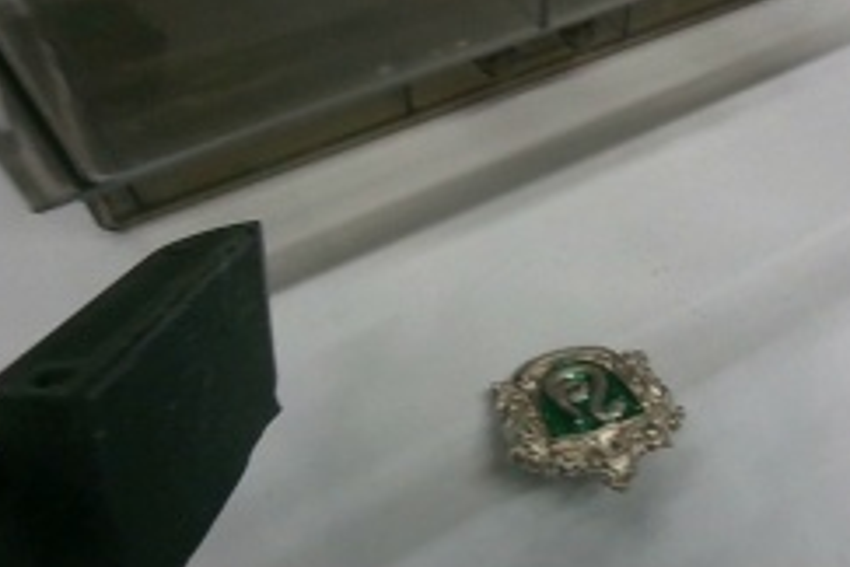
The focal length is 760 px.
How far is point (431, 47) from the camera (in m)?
0.116
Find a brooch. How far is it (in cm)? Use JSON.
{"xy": [589, 411], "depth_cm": 14.7}
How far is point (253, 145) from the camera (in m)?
0.192
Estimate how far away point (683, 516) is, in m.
0.146
